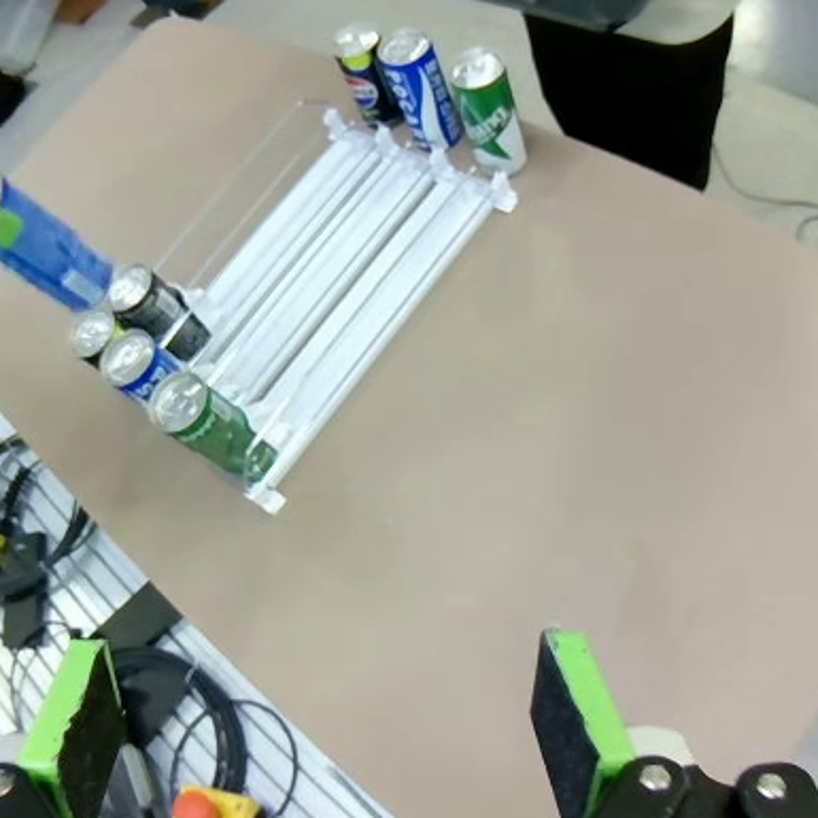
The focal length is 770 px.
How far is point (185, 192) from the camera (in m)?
0.90
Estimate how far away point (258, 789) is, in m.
0.73
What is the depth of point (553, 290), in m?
0.67
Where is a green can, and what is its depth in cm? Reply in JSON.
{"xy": [188, 411], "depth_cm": 58.2}
